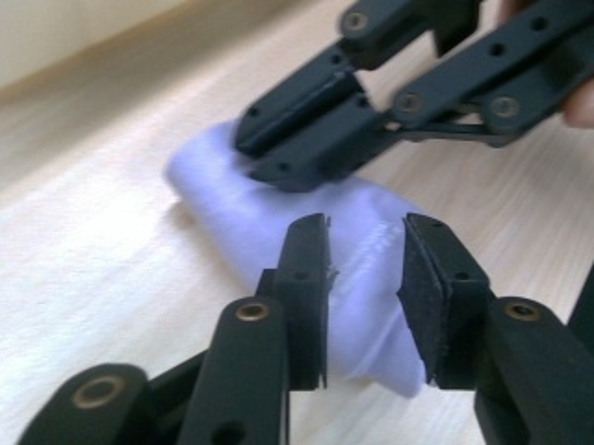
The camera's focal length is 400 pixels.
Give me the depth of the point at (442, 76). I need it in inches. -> 3.8 inches
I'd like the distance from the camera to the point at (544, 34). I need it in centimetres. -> 8.7 centimetres
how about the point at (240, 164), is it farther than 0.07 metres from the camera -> yes
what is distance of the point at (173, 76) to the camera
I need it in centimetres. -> 15.9 centimetres
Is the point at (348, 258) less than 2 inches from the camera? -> no
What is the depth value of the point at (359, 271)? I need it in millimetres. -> 108 millimetres
